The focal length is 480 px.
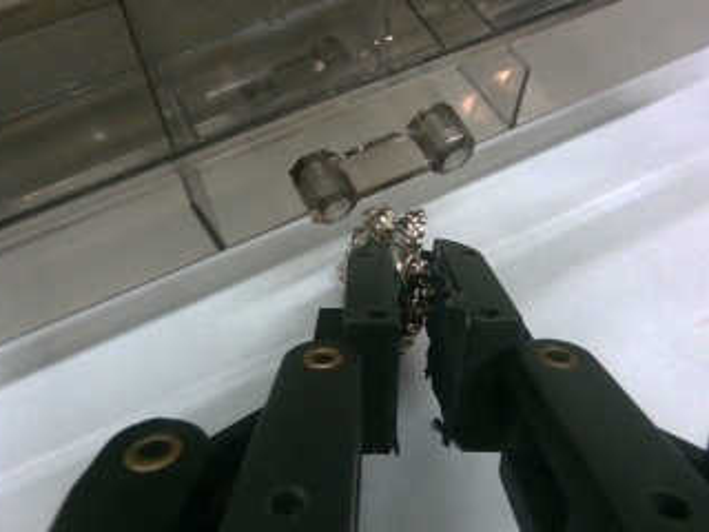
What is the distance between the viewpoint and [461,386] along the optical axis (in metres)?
0.07

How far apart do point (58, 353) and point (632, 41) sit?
166 millimetres

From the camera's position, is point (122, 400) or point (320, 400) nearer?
point (320, 400)

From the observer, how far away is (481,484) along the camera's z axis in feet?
0.35

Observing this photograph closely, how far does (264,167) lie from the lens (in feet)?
0.30

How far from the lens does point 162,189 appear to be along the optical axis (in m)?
0.09

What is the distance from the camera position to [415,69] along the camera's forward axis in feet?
0.28

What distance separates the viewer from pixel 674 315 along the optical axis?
0.12m

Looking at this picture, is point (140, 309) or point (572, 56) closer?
point (572, 56)

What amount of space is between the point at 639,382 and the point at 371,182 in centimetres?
8.1

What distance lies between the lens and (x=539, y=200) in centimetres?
14.1

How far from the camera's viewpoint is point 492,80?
0.10m

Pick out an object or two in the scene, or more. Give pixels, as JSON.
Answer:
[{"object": "small silvery chain", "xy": [399, 236]}]

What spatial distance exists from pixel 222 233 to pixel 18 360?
83 millimetres

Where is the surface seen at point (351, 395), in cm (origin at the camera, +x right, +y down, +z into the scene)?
(0.0, 1.7, 6.2)

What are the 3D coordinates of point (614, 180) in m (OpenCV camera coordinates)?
(0.078, -0.026, 0.142)

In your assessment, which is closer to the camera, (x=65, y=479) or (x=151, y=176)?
(x=151, y=176)

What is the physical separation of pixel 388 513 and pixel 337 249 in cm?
7.1
